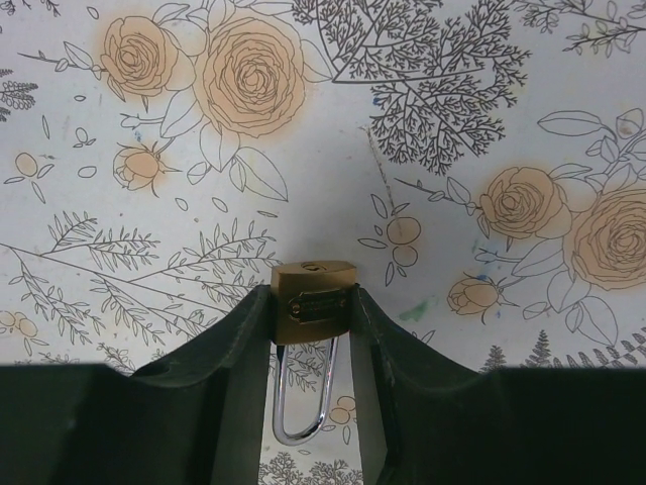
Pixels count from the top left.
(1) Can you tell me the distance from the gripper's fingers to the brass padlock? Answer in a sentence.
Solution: It's 0.7 inches.
